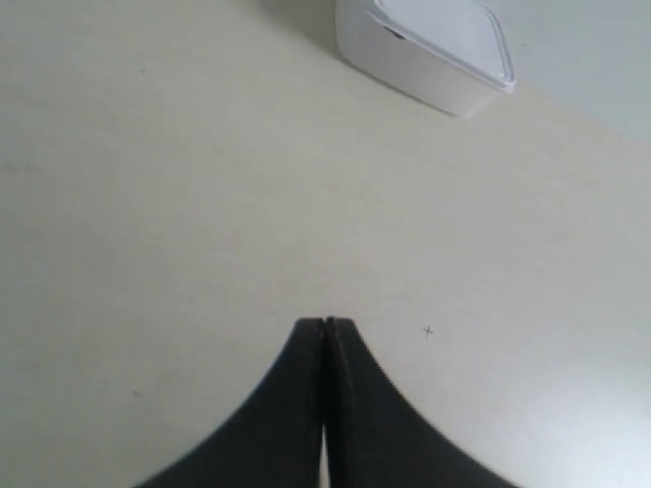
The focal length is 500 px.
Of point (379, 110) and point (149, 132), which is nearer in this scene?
point (149, 132)

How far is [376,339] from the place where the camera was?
0.345 m

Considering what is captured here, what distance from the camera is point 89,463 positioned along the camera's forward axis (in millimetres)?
230

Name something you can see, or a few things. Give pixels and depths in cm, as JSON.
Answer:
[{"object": "white container", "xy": [427, 49], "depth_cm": 45.3}]

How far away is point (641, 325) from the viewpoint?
1.728ft

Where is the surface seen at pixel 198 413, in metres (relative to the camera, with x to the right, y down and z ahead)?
(-0.065, 0.100, 0.263)

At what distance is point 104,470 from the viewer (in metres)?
0.231

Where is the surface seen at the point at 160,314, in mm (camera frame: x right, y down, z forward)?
(-90, 51, 277)

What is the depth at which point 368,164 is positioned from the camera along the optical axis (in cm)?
42.9

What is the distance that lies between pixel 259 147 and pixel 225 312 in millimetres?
133

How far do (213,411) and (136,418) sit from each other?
0.039m

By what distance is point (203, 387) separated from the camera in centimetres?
27.1

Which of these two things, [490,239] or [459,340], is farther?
[490,239]

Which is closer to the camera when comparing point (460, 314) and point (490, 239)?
point (460, 314)

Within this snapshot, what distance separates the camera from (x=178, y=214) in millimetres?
313

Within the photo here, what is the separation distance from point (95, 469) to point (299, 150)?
0.250 metres

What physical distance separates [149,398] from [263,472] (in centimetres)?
21.9

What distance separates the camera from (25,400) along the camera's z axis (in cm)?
22.9
